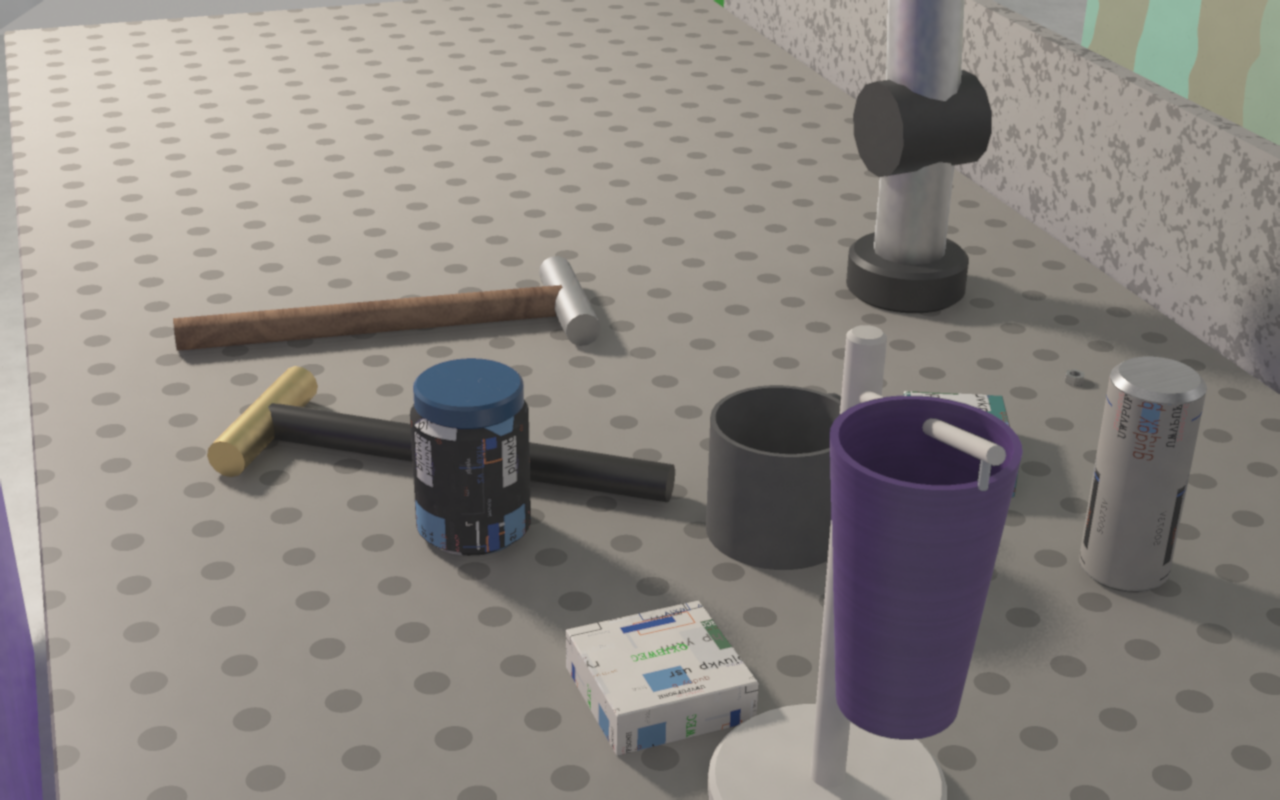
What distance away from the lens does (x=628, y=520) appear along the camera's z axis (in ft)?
3.445

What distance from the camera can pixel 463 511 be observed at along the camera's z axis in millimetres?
990

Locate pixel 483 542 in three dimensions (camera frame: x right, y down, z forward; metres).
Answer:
(-0.094, 0.086, 1.002)

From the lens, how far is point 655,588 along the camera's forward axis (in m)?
0.985

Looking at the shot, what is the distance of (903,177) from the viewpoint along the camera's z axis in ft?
4.230

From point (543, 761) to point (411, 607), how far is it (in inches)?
6.13

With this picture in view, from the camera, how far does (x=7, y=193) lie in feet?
12.785

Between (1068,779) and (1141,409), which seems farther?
(1141,409)

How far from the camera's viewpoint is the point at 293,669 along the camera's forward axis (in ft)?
2.994

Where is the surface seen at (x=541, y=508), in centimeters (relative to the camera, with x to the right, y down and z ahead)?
(-6.3, 6.9, 106.1)

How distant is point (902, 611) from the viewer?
58.7 cm

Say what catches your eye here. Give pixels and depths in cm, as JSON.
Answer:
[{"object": "hammer", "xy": [393, 442], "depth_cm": 109.5}, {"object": "can", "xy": [1141, 472], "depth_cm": 94.6}]

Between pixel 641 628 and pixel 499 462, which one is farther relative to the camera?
pixel 499 462

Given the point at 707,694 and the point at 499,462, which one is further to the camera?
the point at 499,462

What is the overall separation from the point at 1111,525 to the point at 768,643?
214 mm

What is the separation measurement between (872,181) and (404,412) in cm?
60.0

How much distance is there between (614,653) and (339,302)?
21.13 inches

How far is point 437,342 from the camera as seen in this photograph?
1.265 meters
